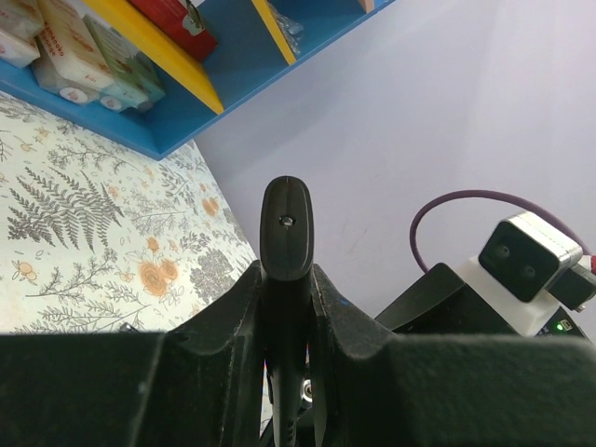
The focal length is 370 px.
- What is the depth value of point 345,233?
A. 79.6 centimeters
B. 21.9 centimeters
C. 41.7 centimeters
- A
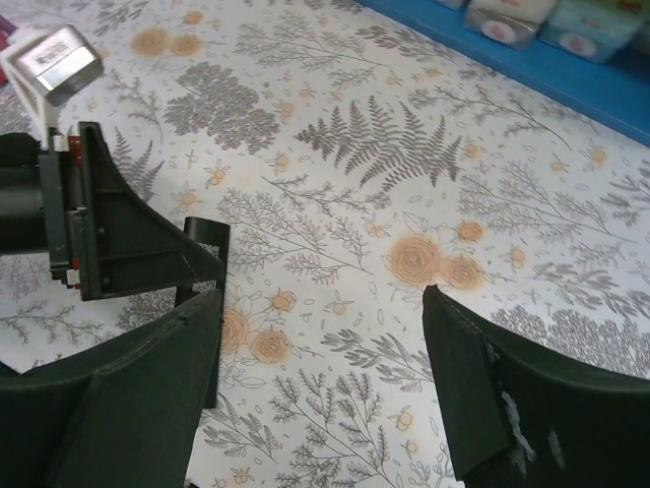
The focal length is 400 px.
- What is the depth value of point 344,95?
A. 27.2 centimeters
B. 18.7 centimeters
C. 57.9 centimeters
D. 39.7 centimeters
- D
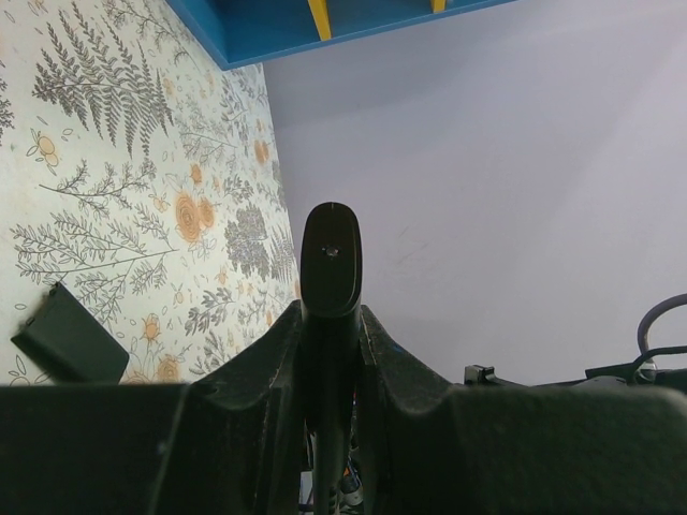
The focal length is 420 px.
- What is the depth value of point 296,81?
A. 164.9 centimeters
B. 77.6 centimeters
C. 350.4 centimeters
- B
